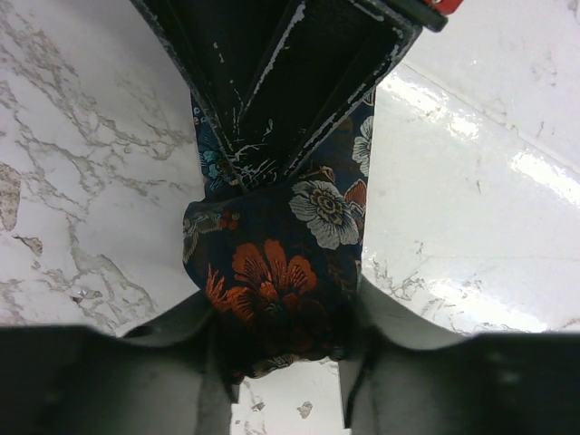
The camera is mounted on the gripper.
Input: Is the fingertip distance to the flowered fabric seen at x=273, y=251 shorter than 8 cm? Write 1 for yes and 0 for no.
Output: 1
